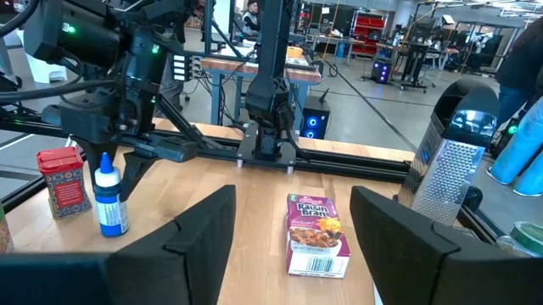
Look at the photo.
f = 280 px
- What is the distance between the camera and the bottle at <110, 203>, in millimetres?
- Maybe 348 mm.
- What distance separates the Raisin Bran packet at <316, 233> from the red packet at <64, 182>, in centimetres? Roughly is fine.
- That's roughly 35 cm.
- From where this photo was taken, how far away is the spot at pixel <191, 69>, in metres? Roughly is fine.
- Estimated at 1.90 m.
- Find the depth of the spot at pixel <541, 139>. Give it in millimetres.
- 2300 mm or so.
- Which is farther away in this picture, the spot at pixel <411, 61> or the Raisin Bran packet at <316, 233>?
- The spot at pixel <411, 61>, it's more distant.
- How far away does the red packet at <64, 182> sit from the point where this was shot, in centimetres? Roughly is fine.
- Roughly 37 cm.
